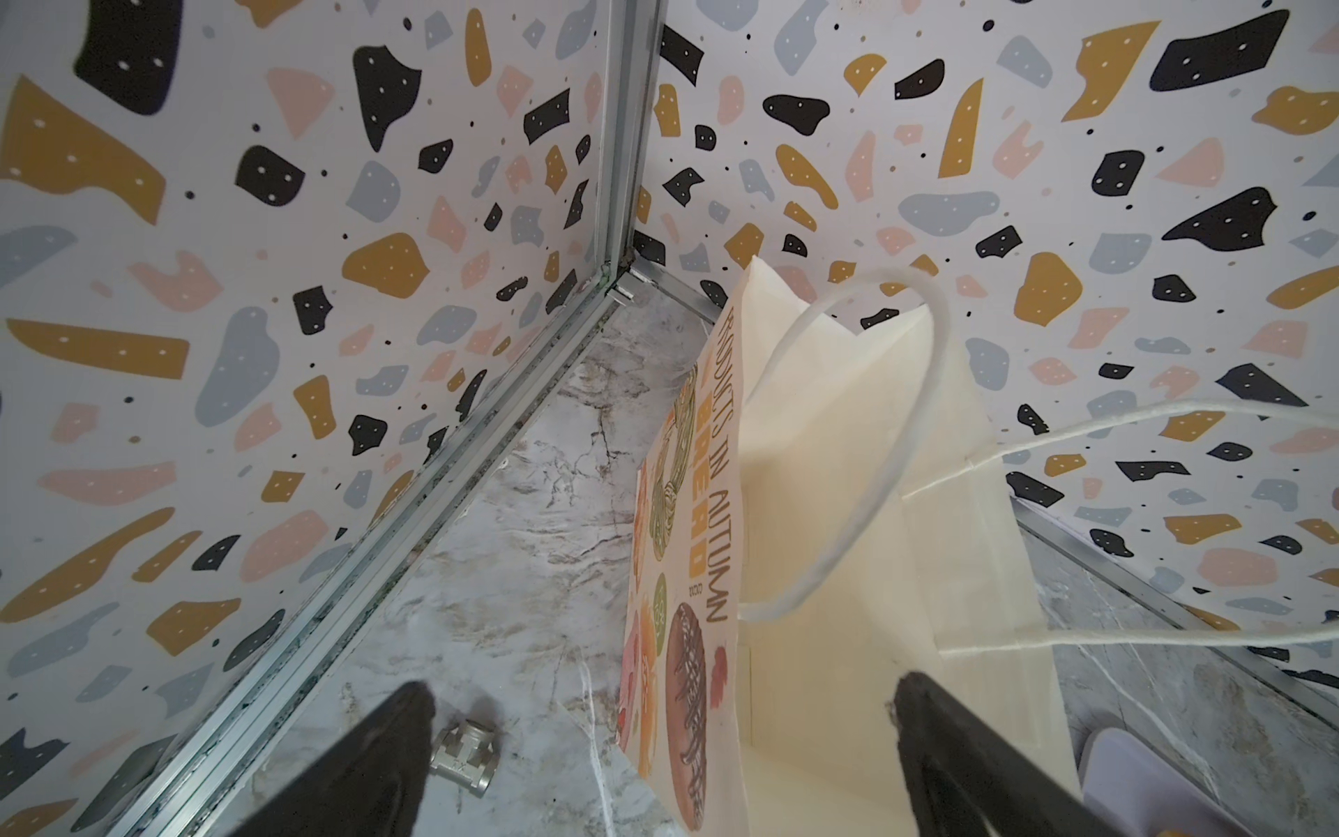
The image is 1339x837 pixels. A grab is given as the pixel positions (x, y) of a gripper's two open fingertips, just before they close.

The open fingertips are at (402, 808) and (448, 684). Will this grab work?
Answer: No

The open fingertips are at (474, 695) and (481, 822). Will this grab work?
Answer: Yes

